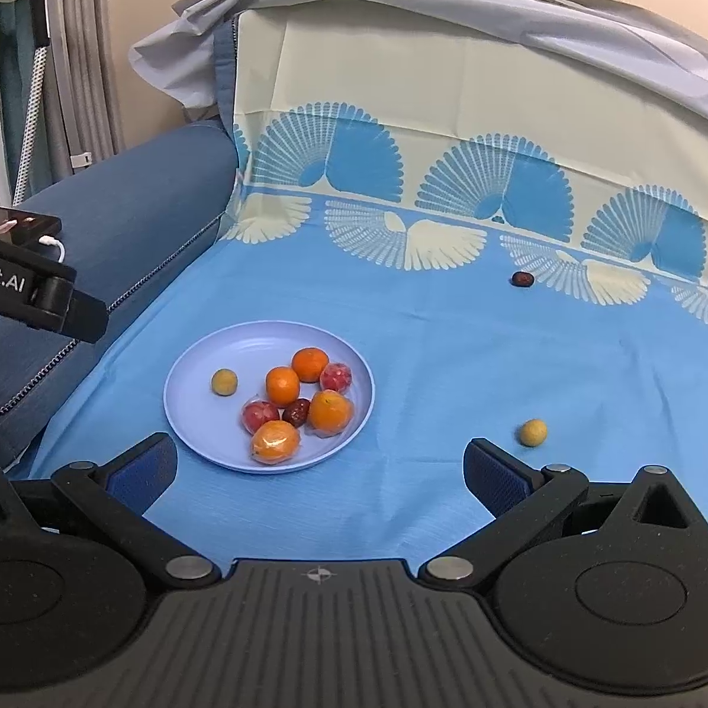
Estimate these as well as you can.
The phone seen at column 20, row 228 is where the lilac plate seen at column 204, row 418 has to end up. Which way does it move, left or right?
left
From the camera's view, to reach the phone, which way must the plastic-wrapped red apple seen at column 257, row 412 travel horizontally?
left
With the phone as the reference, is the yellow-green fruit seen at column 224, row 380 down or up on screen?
down
